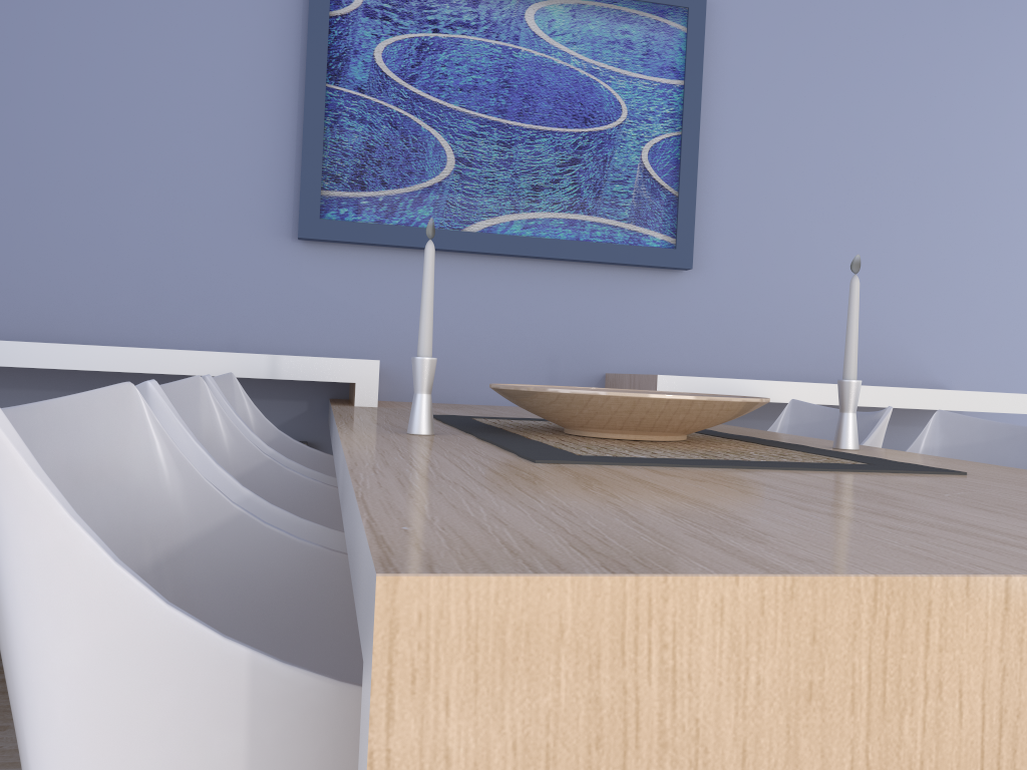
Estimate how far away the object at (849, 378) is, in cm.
158.5
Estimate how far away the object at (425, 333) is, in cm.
142.3
